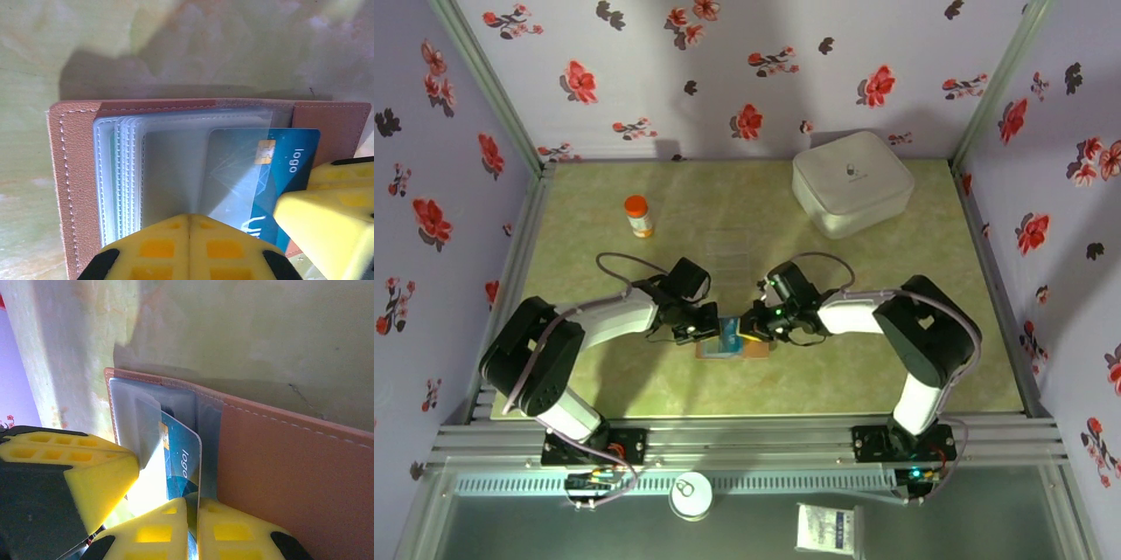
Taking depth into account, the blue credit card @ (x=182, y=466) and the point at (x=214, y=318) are 0.06 m apart.
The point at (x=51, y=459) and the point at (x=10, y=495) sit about 0.02 m from each other.
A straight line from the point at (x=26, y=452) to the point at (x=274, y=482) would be 0.11 m long.
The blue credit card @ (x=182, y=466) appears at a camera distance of 0.09 m.
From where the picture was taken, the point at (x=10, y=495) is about 0.09 m away.
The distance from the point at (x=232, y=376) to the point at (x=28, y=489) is 0.09 m.
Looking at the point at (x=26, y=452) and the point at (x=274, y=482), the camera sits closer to the point at (x=274, y=482).
